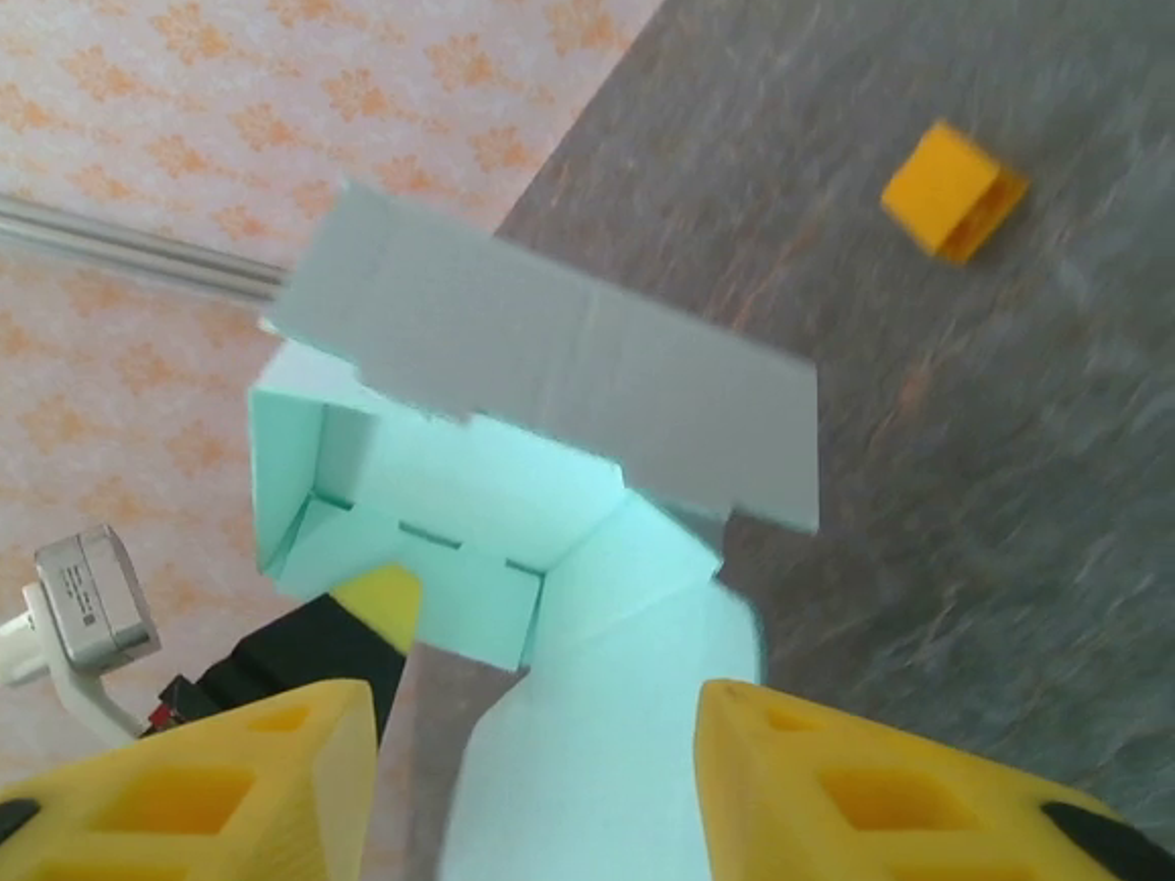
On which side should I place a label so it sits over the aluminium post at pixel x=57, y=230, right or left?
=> Left.
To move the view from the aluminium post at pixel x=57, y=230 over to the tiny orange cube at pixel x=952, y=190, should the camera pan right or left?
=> Right.
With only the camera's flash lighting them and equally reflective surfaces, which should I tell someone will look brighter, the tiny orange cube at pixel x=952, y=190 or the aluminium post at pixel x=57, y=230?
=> The tiny orange cube.
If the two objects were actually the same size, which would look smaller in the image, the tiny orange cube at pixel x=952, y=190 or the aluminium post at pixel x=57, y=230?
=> The aluminium post.
